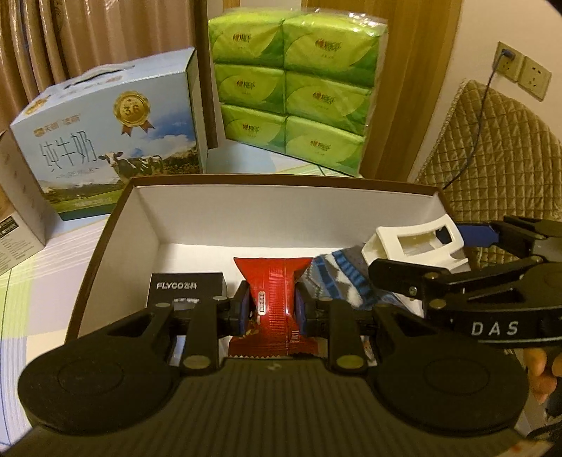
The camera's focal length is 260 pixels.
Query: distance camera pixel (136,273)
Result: 25.4 cm
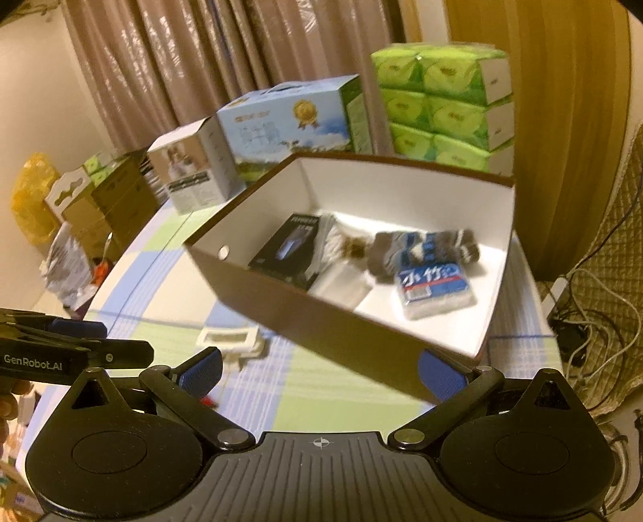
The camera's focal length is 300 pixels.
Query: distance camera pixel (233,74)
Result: 114.8 cm
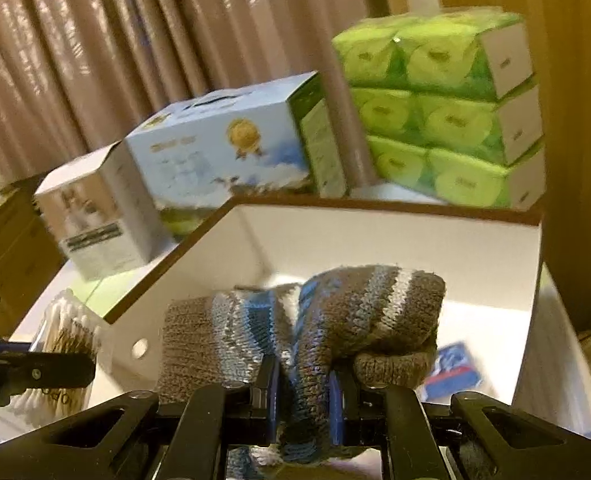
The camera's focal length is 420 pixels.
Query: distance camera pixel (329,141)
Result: 57.9 cm
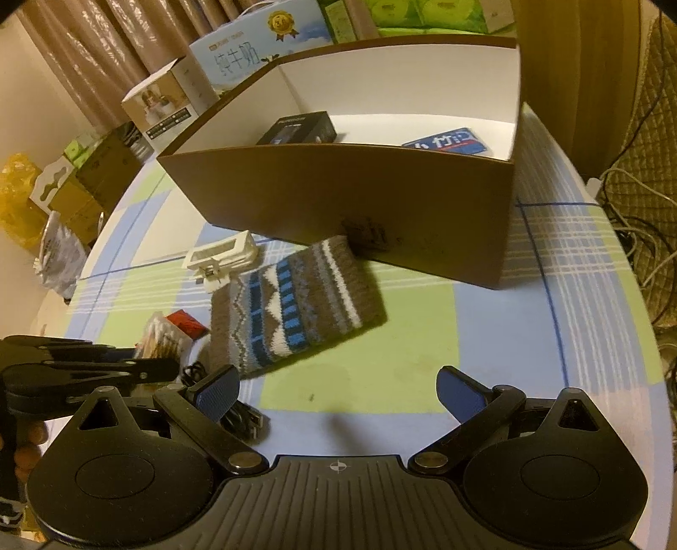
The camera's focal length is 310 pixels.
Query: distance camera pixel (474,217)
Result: 16.6 cm
